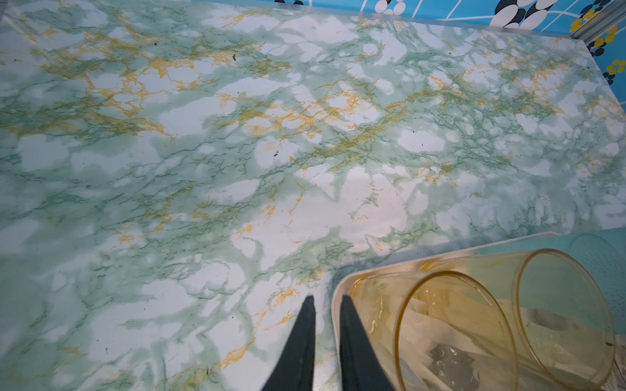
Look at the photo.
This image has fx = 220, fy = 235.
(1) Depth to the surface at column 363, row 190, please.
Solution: Around 312 mm.
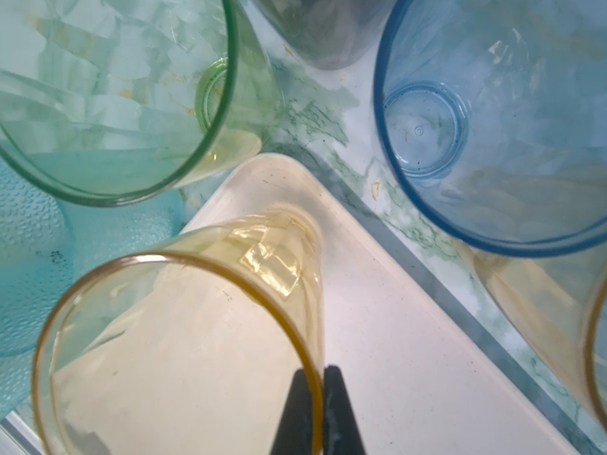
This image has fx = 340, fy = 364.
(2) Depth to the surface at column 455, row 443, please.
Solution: Around 259 mm.
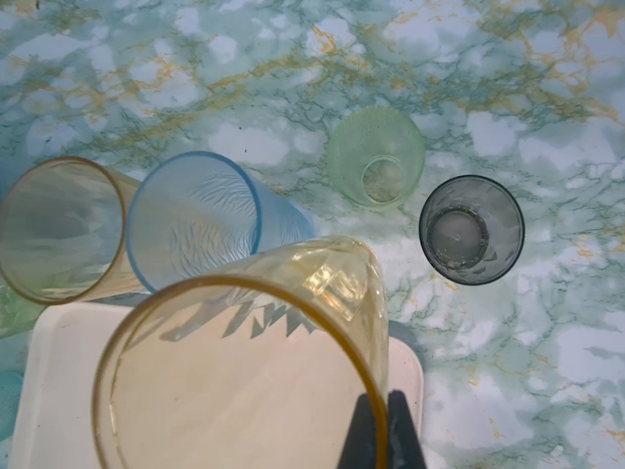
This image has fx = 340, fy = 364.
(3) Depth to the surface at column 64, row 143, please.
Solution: Around 417 mm.
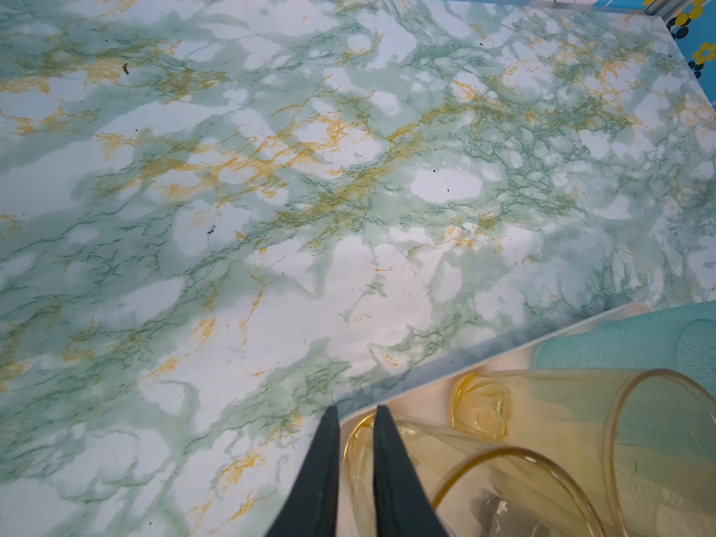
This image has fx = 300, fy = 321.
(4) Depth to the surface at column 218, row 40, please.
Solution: Around 282 mm.
